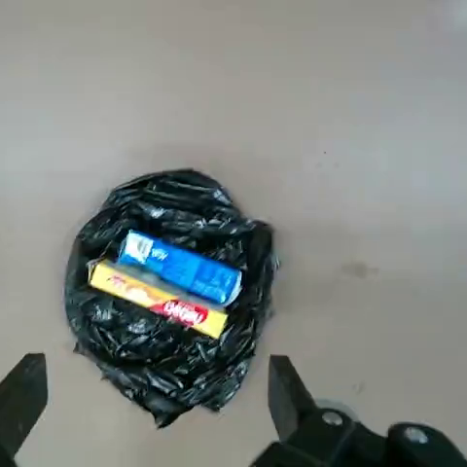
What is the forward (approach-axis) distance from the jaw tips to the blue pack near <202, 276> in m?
about 0.400 metres
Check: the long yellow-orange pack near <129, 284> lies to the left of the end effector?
yes
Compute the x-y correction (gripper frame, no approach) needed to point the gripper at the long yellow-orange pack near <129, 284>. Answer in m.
left: 0.068 metres, down: 0.060 metres
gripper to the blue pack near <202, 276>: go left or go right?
right
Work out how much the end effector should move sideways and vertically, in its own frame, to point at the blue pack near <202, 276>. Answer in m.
right: 0.035 metres, down: 0.056 metres
